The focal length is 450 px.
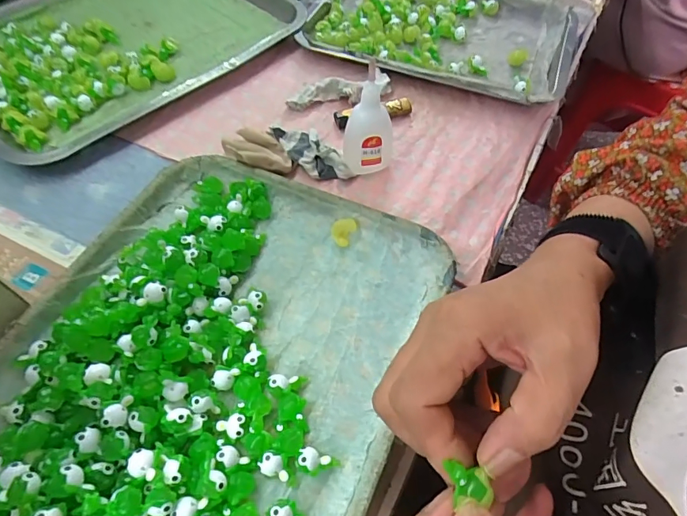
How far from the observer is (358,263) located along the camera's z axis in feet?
1.19

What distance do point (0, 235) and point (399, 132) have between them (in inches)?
14.09

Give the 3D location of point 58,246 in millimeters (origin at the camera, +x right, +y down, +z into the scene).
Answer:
(-228, -9, 383)

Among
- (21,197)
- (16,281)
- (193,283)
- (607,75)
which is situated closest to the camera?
(193,283)

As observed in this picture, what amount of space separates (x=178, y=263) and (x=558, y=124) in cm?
42.6

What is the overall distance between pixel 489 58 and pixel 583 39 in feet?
0.48

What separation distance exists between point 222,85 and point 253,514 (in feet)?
1.29

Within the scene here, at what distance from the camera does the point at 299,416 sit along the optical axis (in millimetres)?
291

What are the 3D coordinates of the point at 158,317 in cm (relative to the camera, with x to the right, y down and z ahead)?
(-12.5, 4.1, 31.8)

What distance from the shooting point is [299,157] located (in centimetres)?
41.3

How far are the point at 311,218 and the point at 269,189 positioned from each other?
0.150 feet

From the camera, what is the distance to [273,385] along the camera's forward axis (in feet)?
0.97

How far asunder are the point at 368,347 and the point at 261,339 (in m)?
0.08

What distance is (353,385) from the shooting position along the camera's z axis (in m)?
0.31

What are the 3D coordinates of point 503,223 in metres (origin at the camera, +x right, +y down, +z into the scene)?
(0.147, -0.031, 0.397)

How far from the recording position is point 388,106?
45.1 centimetres

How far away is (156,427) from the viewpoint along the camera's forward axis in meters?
0.28

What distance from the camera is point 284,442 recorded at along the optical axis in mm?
278

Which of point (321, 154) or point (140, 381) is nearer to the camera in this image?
point (140, 381)

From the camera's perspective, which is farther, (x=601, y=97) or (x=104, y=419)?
(x=601, y=97)

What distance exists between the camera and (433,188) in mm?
412

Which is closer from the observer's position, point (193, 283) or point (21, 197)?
point (193, 283)

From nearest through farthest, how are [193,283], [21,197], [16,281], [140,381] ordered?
1. [140,381]
2. [193,283]
3. [16,281]
4. [21,197]
